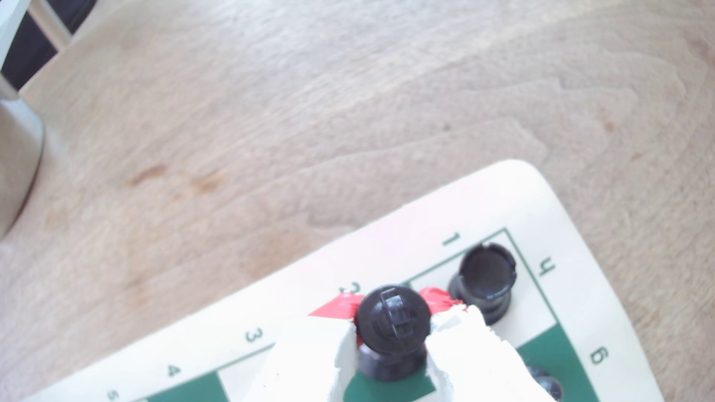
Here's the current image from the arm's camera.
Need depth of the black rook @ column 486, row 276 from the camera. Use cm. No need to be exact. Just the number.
12
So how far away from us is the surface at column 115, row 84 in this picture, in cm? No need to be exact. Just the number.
22
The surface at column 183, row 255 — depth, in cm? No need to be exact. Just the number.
17
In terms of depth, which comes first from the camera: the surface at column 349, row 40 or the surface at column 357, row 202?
surface at column 357, row 202
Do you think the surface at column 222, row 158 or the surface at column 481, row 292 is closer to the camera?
surface at column 481, row 292
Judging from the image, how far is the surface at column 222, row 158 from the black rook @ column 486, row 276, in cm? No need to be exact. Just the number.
12
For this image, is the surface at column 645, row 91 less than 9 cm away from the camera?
no
